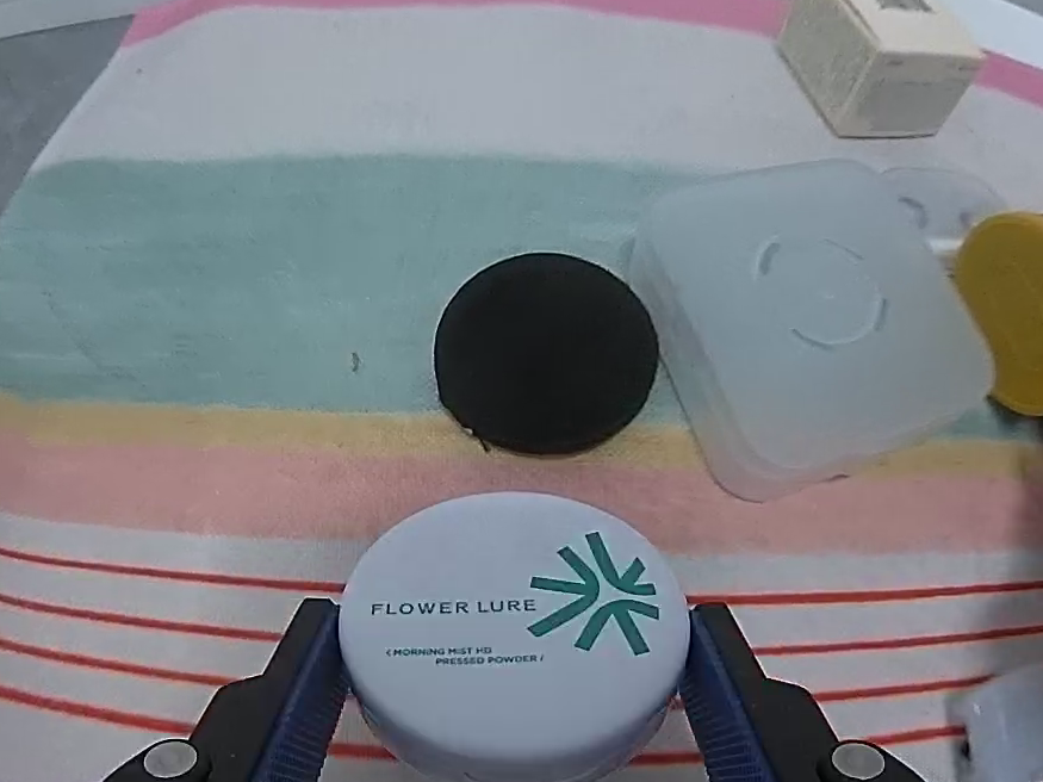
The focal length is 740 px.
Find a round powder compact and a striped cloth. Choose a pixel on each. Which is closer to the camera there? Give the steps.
Round powder compact: pixel (516, 635), depth ≈ 10.9 cm
Striped cloth: pixel (172, 409), depth ≈ 17.7 cm
Depths: 10.9 < 17.7
Closer: round powder compact
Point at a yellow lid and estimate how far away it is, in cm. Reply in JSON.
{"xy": [1034, 291], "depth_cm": 15.7}
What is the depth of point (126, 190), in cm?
20.4
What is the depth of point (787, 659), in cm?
15.9
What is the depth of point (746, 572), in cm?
16.6
